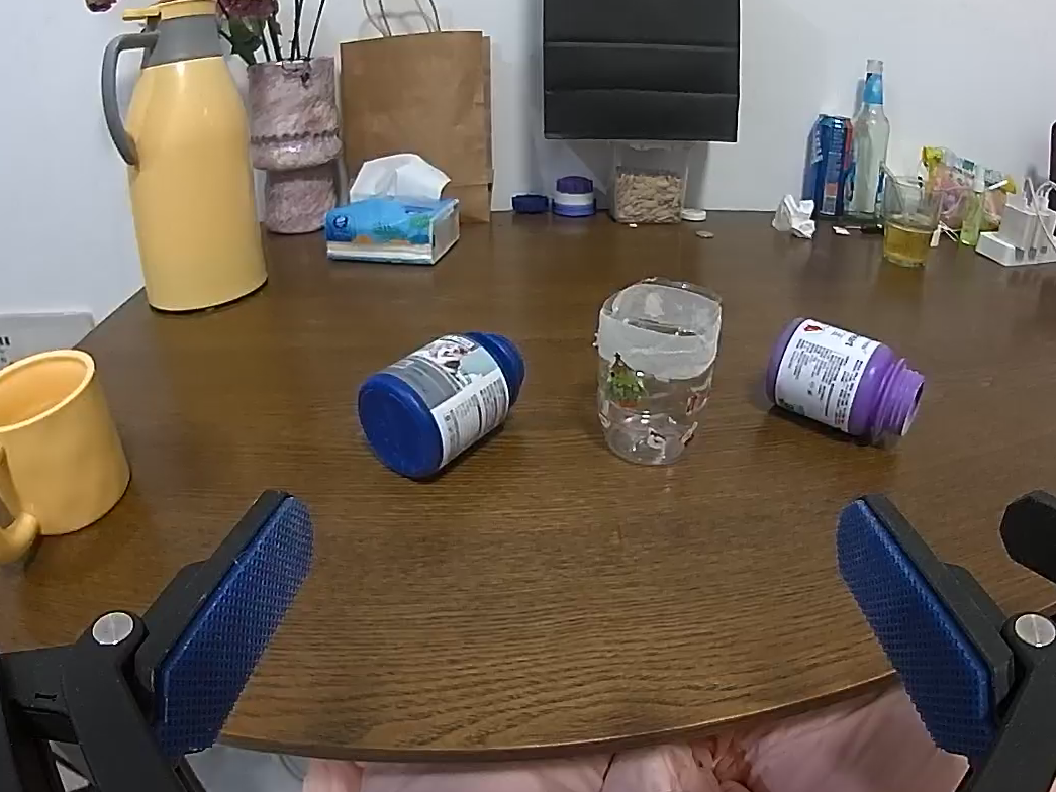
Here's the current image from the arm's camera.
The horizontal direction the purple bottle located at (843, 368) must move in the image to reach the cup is left.
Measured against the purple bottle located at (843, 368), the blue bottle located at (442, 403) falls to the left in the image.
